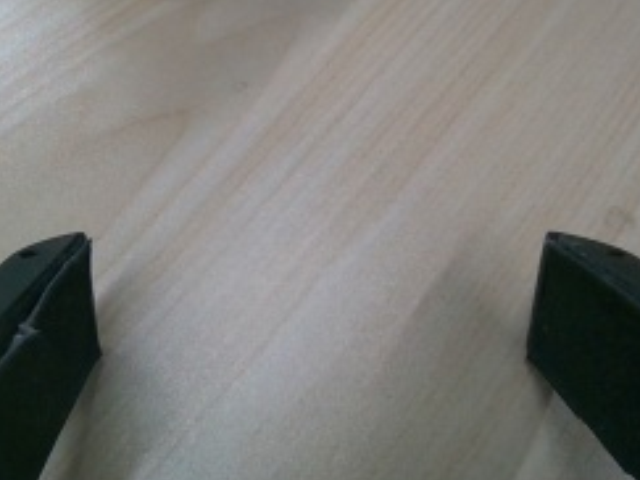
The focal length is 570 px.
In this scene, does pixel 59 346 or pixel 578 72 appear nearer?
pixel 59 346

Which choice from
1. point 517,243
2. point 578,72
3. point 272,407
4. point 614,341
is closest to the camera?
point 614,341

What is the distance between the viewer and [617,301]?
0.072 m

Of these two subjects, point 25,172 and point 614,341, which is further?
point 25,172

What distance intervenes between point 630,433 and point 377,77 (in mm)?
93

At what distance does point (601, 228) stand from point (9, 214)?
0.122 meters

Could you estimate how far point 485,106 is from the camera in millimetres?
136

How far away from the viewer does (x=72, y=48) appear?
134 millimetres

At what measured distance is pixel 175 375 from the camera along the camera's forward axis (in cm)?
10.1

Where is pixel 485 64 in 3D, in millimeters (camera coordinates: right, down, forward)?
(40, -42, 142)

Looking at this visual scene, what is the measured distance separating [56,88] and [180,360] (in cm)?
7.2

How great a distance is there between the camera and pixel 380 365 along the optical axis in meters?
0.106

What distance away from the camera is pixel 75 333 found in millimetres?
82

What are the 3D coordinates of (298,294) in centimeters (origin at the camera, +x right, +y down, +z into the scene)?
(-0.4, 1.0, 11.0)

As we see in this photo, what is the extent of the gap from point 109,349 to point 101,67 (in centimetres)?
7.0

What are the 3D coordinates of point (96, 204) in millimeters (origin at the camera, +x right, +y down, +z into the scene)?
(-47, -7, 115)

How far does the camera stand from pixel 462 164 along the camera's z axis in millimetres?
128

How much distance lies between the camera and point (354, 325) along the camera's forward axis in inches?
4.27

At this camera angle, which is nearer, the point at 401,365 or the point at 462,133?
the point at 401,365

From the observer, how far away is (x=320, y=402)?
3.99 inches

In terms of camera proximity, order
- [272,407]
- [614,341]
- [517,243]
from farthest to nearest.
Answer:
[517,243] > [272,407] > [614,341]

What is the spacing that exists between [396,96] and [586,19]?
0.058 m

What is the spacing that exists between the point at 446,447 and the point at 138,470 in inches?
2.05
